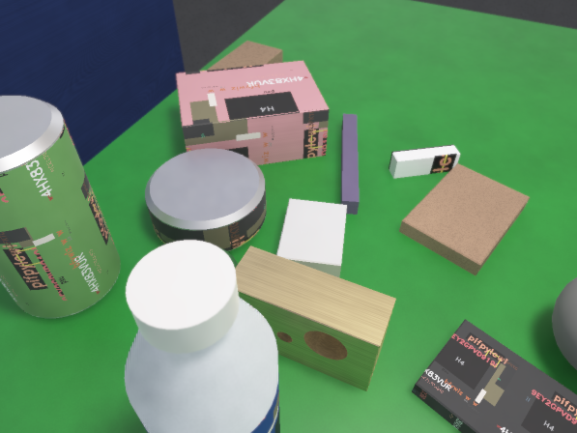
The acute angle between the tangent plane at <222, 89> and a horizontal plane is 0 deg.
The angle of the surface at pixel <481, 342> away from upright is 90 deg.
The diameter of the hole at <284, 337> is 9 mm.
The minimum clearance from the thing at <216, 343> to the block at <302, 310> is 32 mm.
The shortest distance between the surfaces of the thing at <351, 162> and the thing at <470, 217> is 35 mm.
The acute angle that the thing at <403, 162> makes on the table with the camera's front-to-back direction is 79 deg.
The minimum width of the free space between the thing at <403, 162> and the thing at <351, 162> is 28 mm.
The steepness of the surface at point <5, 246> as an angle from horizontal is 90 deg.
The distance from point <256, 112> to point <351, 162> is 87 mm.
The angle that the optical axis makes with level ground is 46 deg.
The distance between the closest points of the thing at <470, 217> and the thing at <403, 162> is 4 mm.
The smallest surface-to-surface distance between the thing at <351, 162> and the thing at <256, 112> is 14 mm.
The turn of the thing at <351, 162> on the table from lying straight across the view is 85 deg.
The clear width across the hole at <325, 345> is 25 mm.
